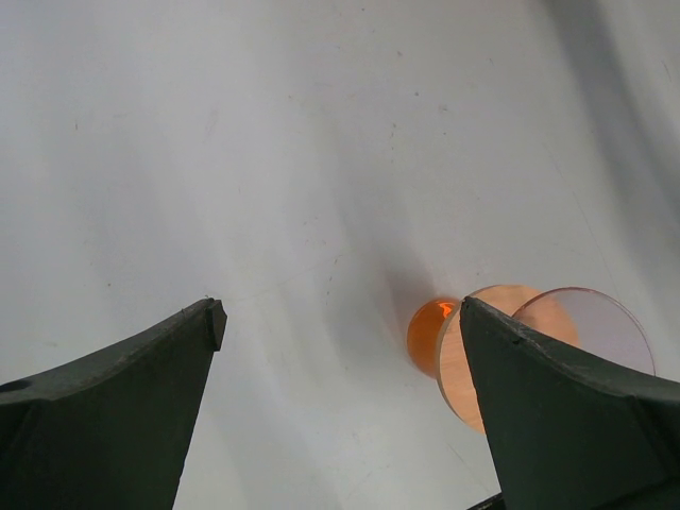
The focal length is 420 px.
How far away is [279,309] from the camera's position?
0.436 m

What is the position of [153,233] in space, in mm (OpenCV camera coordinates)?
(-195, -25, 423)

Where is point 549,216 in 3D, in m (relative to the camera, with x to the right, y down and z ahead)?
(0.244, -0.050, 0.489)

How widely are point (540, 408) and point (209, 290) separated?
15.04 inches

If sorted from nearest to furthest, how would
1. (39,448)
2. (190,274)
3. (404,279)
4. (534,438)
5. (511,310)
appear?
1. (39,448)
2. (534,438)
3. (511,310)
4. (190,274)
5. (404,279)

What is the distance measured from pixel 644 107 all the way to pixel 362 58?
0.363 m

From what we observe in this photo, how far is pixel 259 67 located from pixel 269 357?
31.2 centimetres

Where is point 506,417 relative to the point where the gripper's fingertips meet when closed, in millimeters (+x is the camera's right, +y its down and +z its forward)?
(45, 25, -40)

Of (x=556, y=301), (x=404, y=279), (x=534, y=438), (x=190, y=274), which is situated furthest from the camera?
(x=404, y=279)

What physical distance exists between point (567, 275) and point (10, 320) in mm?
598

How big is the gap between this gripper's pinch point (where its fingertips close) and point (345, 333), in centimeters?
30.2

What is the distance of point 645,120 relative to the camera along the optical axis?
0.518 m

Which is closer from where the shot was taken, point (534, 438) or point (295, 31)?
point (534, 438)

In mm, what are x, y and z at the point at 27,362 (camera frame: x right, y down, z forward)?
(-308, 102, 399)

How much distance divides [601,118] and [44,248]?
2.119ft

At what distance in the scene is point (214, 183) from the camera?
17.13 inches

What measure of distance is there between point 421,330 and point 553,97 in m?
0.329

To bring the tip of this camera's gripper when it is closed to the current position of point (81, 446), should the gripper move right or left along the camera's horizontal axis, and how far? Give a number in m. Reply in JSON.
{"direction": "left", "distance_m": 0.044}

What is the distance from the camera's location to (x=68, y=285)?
0.409m

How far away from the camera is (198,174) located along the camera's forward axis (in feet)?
1.421

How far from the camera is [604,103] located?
0.510 meters

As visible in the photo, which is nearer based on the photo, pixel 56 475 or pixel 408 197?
pixel 56 475

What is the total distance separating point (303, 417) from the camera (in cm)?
43.3

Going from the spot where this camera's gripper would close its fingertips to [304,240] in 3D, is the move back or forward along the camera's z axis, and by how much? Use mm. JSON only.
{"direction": "forward", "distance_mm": 295}

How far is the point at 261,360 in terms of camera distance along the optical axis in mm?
430

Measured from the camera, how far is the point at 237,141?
441 millimetres

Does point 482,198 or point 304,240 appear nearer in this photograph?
point 304,240
